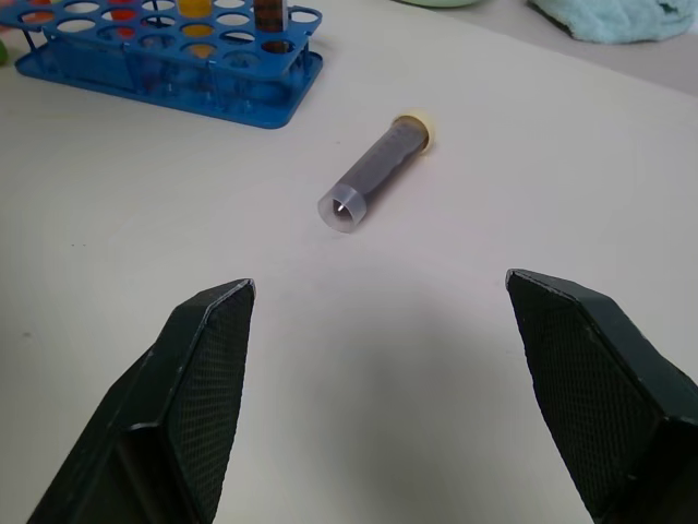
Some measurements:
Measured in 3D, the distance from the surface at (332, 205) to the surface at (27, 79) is 31 centimeters.
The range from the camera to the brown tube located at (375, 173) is 28 centimeters.
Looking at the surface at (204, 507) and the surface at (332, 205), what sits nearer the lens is the surface at (204, 507).
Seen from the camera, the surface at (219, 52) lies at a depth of 33 centimeters.
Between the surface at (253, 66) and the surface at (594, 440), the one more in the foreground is the surface at (594, 440).
